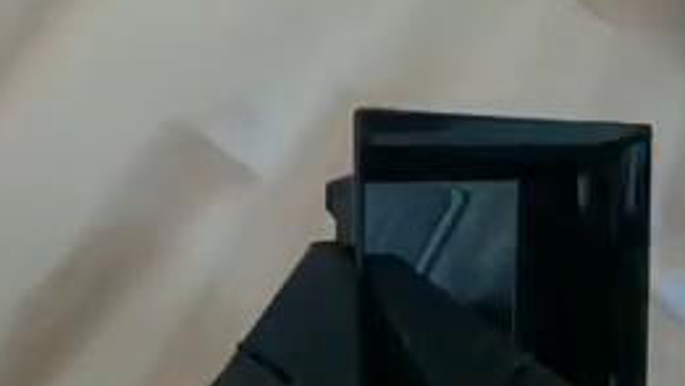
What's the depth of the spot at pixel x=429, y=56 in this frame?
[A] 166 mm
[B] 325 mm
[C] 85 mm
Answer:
[B] 325 mm
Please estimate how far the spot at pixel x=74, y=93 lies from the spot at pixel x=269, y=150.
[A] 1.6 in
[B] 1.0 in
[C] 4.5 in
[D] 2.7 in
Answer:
[D] 2.7 in
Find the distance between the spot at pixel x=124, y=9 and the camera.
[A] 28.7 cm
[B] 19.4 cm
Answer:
[A] 28.7 cm
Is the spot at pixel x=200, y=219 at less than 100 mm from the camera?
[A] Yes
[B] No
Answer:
[B] No
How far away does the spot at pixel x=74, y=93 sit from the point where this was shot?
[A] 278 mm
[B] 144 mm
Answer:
[A] 278 mm
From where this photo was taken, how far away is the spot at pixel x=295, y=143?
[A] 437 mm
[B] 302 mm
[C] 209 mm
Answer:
[B] 302 mm
